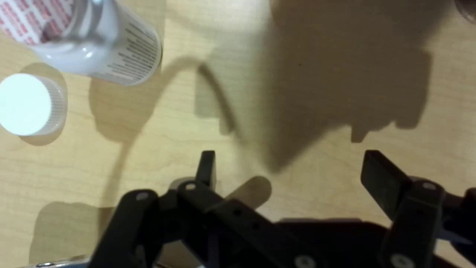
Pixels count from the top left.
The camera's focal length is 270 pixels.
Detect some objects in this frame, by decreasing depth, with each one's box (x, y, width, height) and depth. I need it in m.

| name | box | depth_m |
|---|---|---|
| white bottle cap | [0, 73, 67, 63] | 0.192 |
| white pill bottle | [0, 0, 162, 86] | 0.135 |

